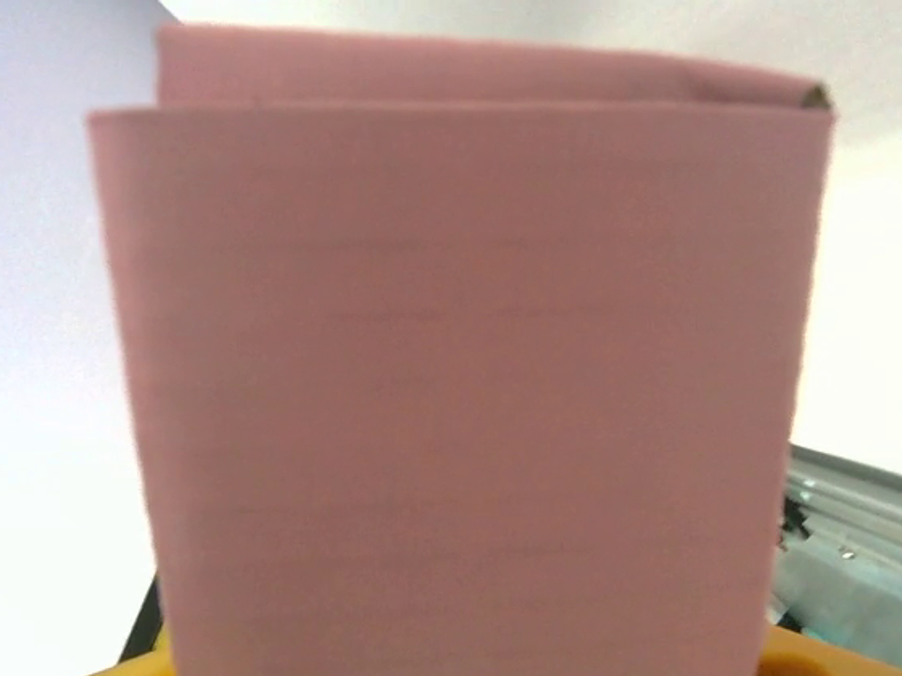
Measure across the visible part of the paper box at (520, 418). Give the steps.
Physical size ≈ 5.0 cm
Endpoints: (130, 394), (788, 436)
Apparent size = √((788 − 130)² + (436 − 394)²) = 659 px
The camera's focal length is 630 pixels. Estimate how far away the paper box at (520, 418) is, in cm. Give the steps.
Depth = focal length × physical size / apparent size = 630 × 5.0 / 659 = 4.8 cm
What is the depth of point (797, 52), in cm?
15.0
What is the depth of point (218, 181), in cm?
4.1
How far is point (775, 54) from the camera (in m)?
0.154
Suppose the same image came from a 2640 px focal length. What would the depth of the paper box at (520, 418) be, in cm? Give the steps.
Depth = focal length × physical size / apparent size = 2640 × 5.0 / 659 = 20.0 cm
